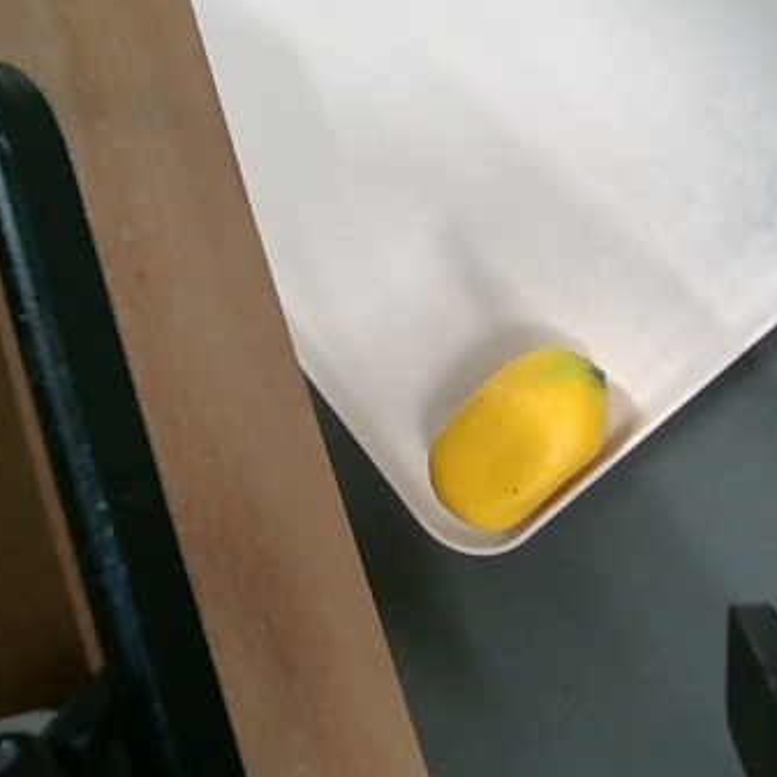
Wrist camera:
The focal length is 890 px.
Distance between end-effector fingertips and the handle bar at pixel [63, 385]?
7.7 cm.

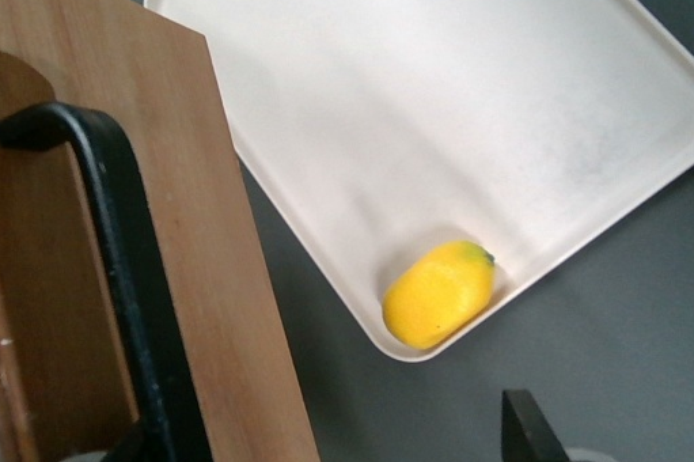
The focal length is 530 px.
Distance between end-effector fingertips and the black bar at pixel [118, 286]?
7.2 cm.

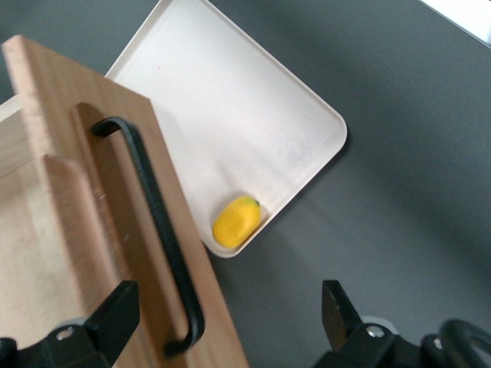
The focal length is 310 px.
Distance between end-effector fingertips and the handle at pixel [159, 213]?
7.1 cm.

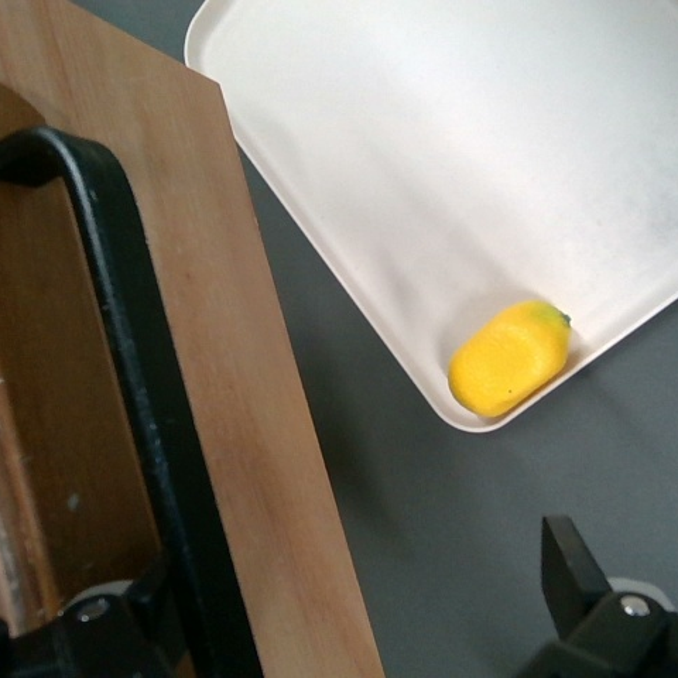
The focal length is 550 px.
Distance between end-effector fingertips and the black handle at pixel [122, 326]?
8.6 cm.

